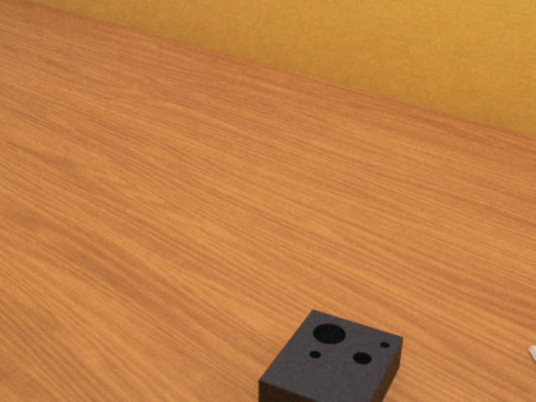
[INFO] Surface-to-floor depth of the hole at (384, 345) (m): 0.004 m
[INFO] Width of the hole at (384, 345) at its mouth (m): 0.006 m
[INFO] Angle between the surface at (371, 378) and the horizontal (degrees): 0°
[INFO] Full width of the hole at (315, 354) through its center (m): 0.008 m
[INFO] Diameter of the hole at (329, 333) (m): 0.022 m
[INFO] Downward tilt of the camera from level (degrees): 27°
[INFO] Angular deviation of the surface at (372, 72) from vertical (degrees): 0°
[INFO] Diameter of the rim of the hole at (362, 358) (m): 0.012 m
